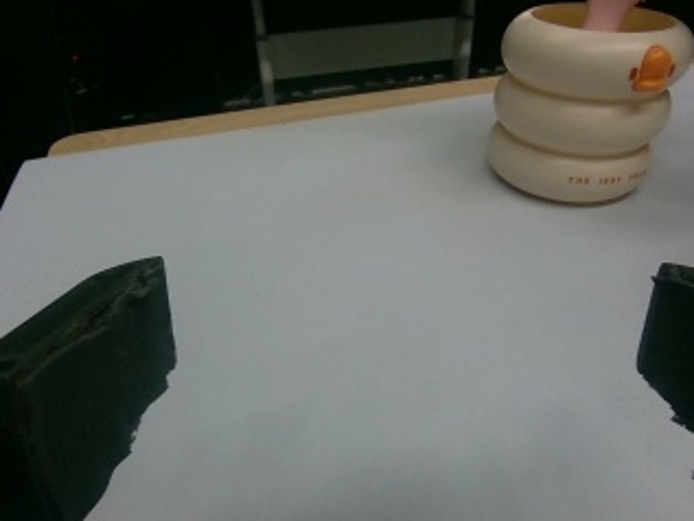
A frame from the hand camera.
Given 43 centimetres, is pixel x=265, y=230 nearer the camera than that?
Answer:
Yes
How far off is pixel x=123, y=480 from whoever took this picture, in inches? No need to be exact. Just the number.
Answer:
6
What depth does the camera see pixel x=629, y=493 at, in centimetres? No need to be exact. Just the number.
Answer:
15
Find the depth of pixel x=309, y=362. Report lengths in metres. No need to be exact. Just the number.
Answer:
0.20
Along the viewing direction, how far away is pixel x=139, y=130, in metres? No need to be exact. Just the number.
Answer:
0.45
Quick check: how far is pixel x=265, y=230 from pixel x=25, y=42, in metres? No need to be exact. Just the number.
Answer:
1.24
